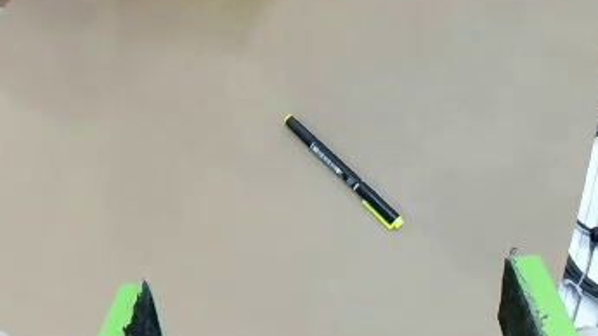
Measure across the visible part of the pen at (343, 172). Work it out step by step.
Physical span ≈ 13.4 cm
Opposite edges: (287, 116), (398, 227)
Span in the image = √((398 − 287)² + (227 − 116)²) = 157 px
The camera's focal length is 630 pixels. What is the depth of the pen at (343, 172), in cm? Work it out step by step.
Depth = focal length × physical span ÷ span in the image = 630 × 13.4 ÷ 157 = 53.8 cm
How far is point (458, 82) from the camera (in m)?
0.547
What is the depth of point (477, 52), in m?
0.558
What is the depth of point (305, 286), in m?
0.482
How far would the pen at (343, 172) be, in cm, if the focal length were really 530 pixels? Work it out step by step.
Depth = focal length × physical span ÷ span in the image = 530 × 13.4 ÷ 157 = 45.2 cm
